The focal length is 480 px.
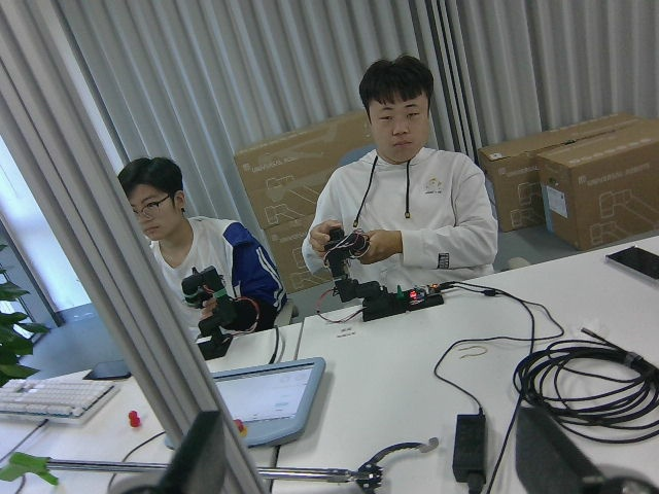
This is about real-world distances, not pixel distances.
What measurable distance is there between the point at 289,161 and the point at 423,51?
109.6 centimetres

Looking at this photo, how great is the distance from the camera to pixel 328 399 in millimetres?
927

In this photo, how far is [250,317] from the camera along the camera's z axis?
129.5cm

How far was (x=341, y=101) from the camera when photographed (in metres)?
3.118

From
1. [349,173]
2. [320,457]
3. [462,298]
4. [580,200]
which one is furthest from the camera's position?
[580,200]

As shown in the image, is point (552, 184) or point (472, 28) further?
point (472, 28)

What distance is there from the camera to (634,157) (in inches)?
93.05

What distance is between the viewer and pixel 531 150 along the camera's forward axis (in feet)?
9.221

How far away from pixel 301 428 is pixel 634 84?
3210mm

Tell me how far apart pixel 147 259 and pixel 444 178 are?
112.9 centimetres

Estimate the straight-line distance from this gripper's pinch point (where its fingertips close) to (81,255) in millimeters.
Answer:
344

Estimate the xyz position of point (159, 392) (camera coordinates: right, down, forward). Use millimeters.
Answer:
(-169, 142, 468)

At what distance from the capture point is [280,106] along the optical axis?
124.44 inches

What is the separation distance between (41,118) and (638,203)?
2752 millimetres

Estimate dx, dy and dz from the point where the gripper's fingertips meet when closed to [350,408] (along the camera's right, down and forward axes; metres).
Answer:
(0.023, 0.241, 0.728)

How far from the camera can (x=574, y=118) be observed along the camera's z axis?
122.01 inches

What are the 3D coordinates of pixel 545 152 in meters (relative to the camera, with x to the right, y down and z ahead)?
(1.214, -0.537, 2.722)

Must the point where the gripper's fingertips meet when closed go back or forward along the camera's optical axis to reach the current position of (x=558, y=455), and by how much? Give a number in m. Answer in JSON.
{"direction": "back", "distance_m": 0.043}

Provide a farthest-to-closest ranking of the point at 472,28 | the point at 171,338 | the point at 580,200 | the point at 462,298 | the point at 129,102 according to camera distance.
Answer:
the point at 129,102 > the point at 472,28 > the point at 580,200 > the point at 462,298 > the point at 171,338

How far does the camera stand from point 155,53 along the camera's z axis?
307.9 centimetres

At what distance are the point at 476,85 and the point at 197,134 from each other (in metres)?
1.864

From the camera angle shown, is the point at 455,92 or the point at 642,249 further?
the point at 455,92

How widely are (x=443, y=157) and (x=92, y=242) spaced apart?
120.7 cm

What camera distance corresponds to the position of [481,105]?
310.7 centimetres

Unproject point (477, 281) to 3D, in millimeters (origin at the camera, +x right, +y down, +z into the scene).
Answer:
(353, 83, 1161)

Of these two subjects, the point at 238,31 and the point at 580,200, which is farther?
the point at 238,31

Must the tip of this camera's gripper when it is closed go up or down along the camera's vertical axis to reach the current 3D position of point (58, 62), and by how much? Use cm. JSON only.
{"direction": "up", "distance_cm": 20.0}
